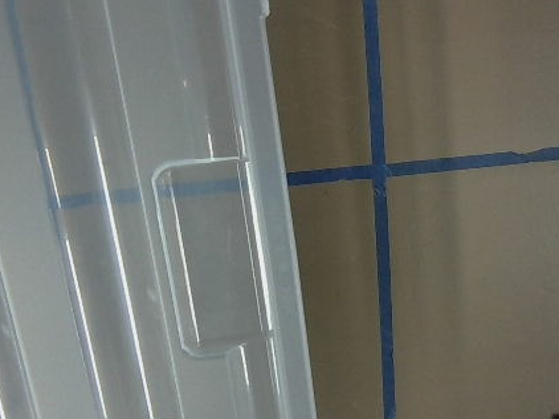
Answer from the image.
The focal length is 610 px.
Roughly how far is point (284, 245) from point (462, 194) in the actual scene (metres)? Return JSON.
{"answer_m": 0.228}
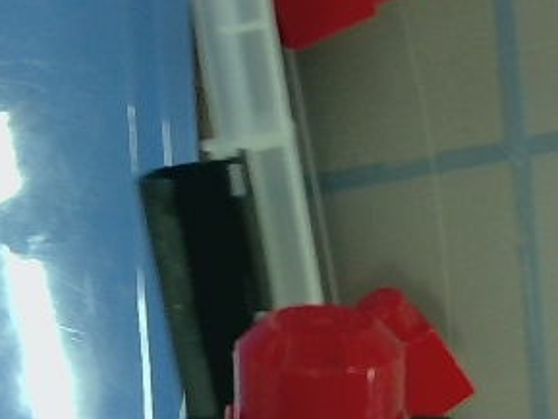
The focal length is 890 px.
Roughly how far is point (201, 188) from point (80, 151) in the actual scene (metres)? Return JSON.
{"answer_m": 0.132}
